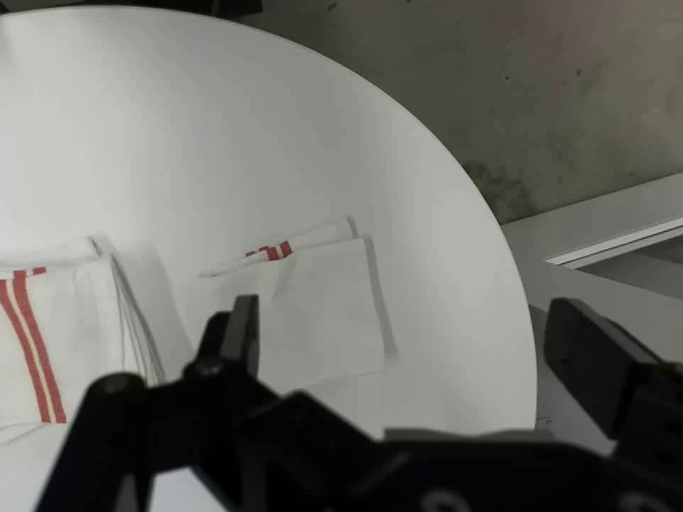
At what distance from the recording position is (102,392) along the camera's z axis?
0.102 m

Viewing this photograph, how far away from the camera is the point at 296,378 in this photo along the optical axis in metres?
0.543

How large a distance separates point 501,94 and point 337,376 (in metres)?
1.203

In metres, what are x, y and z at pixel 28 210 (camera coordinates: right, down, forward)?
(-0.277, -0.041, 0.444)

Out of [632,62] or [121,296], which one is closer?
[121,296]

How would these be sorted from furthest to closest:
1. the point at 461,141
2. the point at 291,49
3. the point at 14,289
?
1. the point at 461,141
2. the point at 291,49
3. the point at 14,289

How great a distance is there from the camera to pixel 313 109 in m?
0.513

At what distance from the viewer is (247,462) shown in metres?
0.098

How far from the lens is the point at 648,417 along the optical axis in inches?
3.87

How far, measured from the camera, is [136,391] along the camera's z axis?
0.103 metres

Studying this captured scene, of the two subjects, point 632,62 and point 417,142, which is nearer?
point 417,142

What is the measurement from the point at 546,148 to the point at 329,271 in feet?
4.154

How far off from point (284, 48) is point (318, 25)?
2.978 ft

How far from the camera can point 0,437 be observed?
1.495 ft

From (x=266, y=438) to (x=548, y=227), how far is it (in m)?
1.494

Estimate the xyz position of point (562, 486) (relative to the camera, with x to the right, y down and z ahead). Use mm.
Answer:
(36, 38, 89)

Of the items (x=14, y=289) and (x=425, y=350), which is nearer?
(x=14, y=289)

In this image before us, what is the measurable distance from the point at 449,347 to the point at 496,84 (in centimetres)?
110.0

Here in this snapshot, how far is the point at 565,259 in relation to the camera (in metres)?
1.213

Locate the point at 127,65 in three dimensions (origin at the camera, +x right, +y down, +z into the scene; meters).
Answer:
(-0.188, -0.168, 0.448)

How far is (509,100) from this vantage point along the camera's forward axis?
1.520 m

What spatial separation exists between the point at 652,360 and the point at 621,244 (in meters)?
1.259

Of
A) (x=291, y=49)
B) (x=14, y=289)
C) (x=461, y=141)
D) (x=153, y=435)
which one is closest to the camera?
(x=153, y=435)
